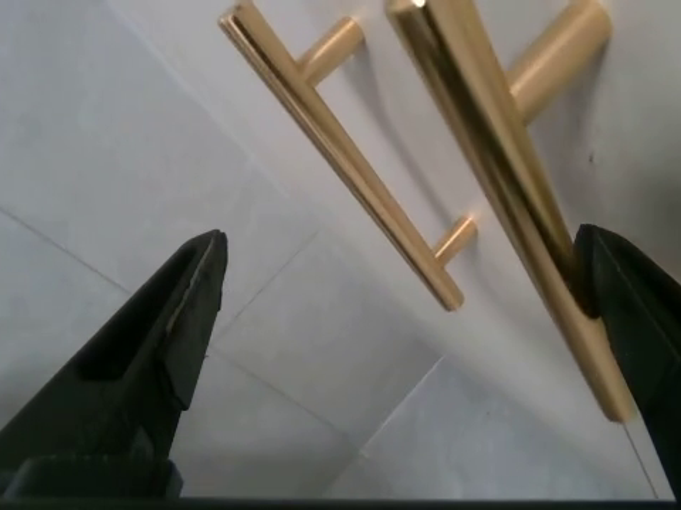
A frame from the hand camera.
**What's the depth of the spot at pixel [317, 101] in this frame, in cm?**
About 14.3 centimeters.

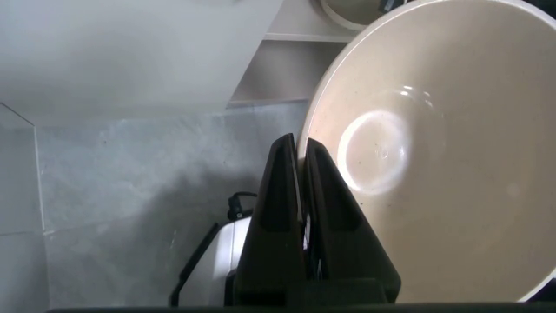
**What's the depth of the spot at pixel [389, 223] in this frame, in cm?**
About 16.7 centimeters.

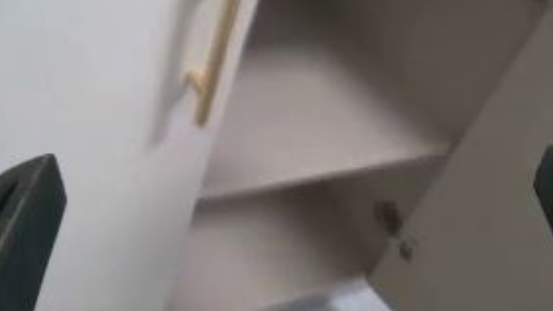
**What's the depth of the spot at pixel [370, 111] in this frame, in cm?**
About 86.2 centimeters.

